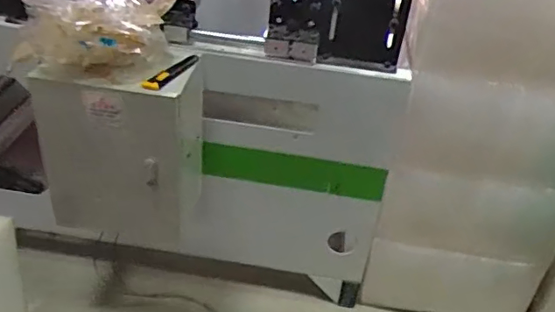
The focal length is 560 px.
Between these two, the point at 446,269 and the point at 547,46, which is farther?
the point at 446,269

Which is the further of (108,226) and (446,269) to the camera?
(446,269)

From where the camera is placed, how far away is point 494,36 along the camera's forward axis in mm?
1214

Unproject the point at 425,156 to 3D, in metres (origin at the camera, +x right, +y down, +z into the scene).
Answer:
(0.349, 0.001, 1.313)

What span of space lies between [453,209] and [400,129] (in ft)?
0.902

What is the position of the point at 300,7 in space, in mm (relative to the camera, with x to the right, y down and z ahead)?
(49, -312, 1173)

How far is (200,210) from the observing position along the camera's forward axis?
1.426 meters

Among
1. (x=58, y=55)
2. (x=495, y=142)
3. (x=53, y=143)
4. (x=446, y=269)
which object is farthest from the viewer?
(x=446, y=269)

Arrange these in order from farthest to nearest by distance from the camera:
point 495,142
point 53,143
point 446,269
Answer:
1. point 446,269
2. point 495,142
3. point 53,143

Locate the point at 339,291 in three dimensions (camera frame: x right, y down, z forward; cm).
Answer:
(17.1, 37.4, 154.4)

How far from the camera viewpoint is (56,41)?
3.320ft

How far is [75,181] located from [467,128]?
2.857ft

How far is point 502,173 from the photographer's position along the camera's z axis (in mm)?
1318

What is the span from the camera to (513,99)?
120.4cm

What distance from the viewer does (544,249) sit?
1.400 metres

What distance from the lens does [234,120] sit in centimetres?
130.4

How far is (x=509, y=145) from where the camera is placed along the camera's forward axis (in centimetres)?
127.4

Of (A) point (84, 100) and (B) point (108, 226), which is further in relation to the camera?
(B) point (108, 226)

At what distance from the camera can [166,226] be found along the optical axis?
1.229m

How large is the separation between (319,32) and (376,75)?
5.97 inches

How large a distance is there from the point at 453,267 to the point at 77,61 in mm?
1058

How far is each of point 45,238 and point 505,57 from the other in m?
1.316

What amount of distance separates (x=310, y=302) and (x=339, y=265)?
0.194 m
